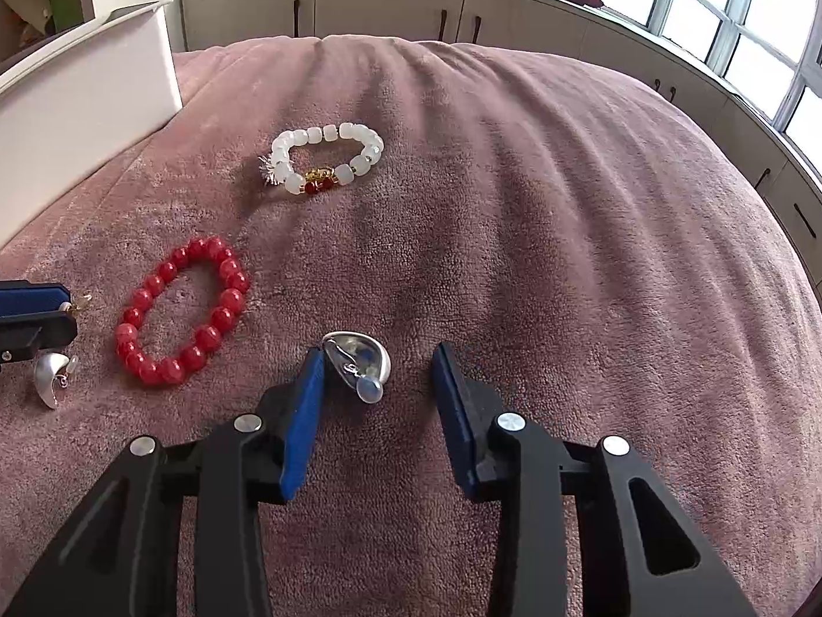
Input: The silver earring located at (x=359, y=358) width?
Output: It's about 0.7 inches across.
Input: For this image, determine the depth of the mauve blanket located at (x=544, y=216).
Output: Its depth is about 6.2 inches.
